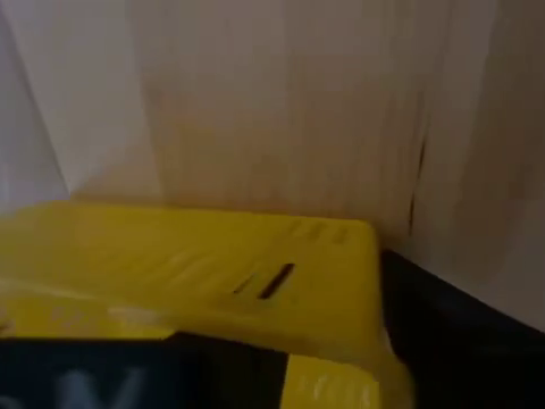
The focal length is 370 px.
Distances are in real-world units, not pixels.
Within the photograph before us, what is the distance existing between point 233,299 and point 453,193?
6.2cm

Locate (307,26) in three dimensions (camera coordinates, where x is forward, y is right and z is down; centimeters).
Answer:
(8.9, 0.9, -4.3)

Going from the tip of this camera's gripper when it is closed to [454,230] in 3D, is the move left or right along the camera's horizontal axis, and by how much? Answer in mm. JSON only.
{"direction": "right", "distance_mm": 29}

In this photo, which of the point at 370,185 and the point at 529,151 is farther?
the point at 370,185

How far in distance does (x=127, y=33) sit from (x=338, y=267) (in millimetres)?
89

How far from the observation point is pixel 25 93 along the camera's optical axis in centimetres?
13.8

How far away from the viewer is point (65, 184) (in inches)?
6.02

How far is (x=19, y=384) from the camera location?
36mm

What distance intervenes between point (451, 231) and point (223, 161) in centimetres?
7.1

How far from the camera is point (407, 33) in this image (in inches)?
3.16

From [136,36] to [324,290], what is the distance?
0.089 m

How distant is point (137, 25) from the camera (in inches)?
4.22

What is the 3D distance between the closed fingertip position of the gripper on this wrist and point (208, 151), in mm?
56

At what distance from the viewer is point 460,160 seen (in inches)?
3.45

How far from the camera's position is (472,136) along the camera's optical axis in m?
0.084

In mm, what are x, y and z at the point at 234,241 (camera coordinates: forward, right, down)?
(97, -10, 10)

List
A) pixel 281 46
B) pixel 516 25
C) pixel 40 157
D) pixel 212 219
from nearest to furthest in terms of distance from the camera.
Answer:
pixel 516 25
pixel 281 46
pixel 212 219
pixel 40 157

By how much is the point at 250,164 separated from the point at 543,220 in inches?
3.21

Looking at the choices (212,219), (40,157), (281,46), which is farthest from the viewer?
(40,157)

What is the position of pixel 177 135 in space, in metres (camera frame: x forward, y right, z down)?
(0.119, -0.029, -0.022)

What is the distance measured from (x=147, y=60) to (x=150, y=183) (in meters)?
0.042

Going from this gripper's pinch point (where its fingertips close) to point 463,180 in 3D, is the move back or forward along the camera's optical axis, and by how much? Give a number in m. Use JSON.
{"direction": "back", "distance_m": 0.018}

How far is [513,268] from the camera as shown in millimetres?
95

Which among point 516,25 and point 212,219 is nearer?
point 516,25

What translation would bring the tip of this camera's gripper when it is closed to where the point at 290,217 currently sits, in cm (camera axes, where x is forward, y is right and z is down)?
(0.7, -1.6, -1.6)

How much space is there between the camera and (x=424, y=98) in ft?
0.279

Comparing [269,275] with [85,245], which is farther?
[85,245]
